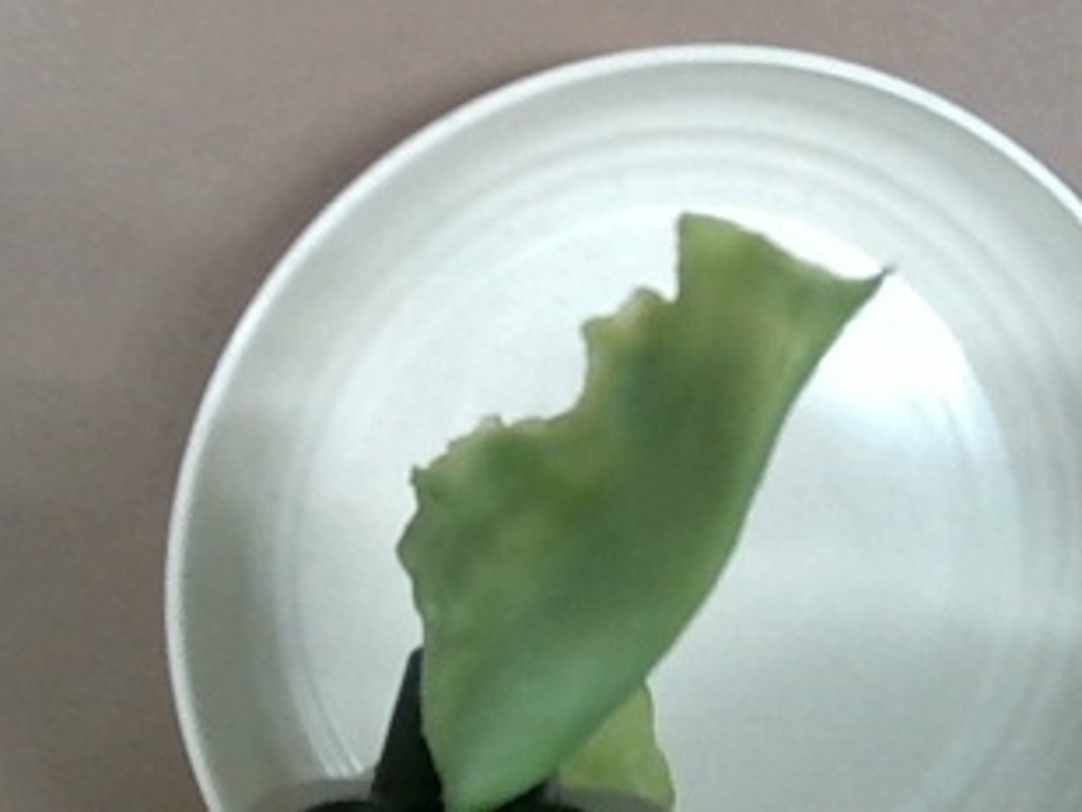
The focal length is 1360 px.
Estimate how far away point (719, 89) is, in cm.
25.1
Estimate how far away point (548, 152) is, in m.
0.25
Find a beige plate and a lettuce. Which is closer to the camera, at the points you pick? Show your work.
Beige plate: pixel (1013, 558), depth ≈ 26.8 cm
Lettuce: pixel (607, 505), depth ≈ 12.4 cm
Comparison: 12.4 < 26.8
Closer to the camera: lettuce
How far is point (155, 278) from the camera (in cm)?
25.9
